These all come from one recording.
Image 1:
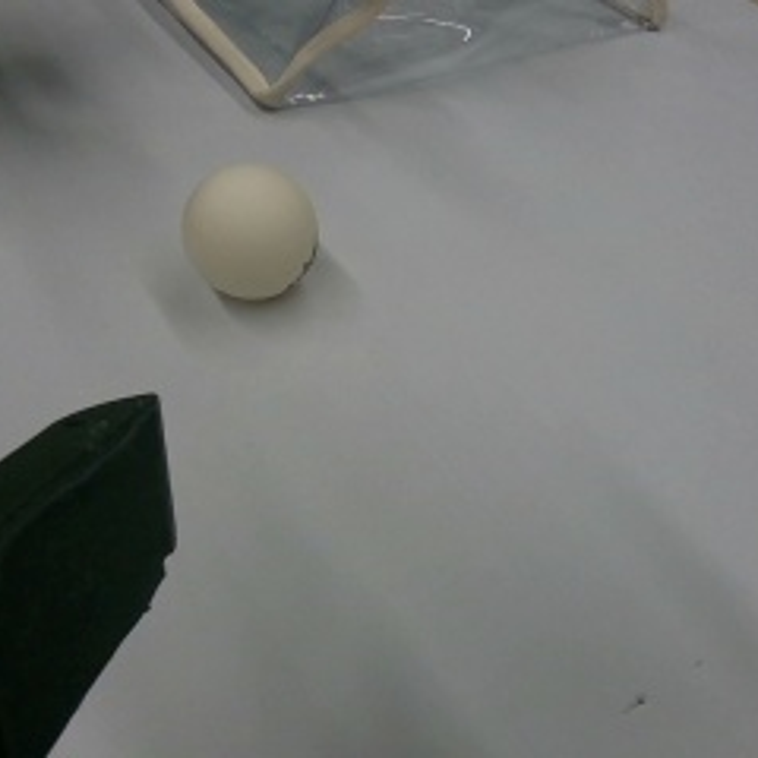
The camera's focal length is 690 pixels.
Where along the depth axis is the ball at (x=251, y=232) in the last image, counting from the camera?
Maybe 7.6 inches.
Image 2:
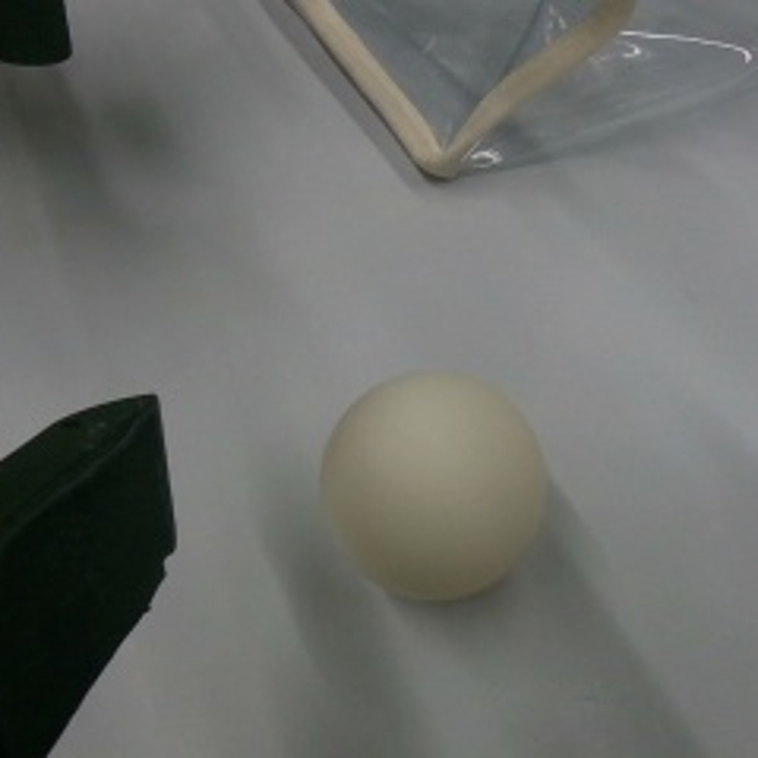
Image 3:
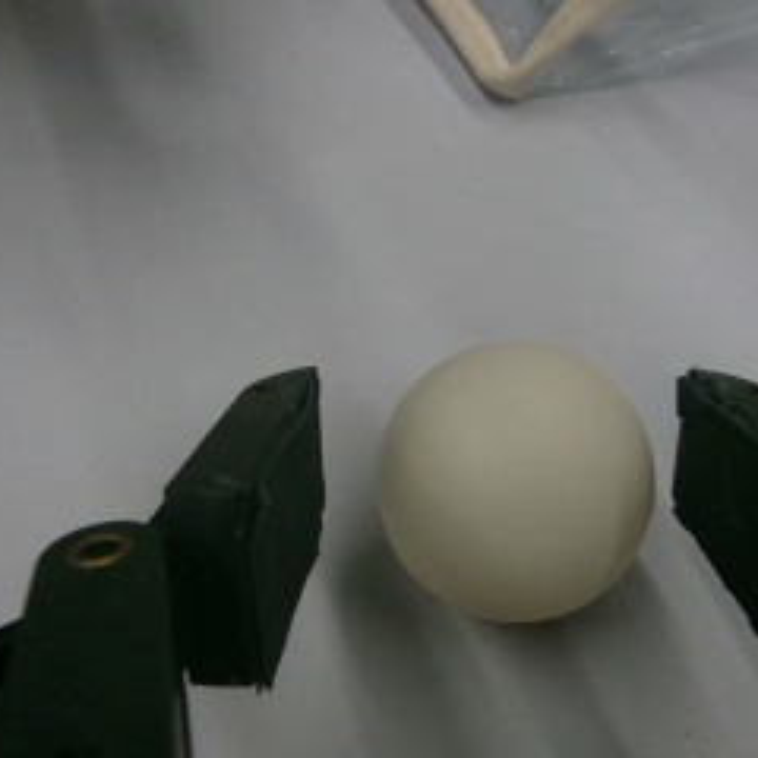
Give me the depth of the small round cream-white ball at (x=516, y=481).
The small round cream-white ball at (x=516, y=481) sits about 3.3 inches away.
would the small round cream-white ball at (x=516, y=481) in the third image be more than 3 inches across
No.
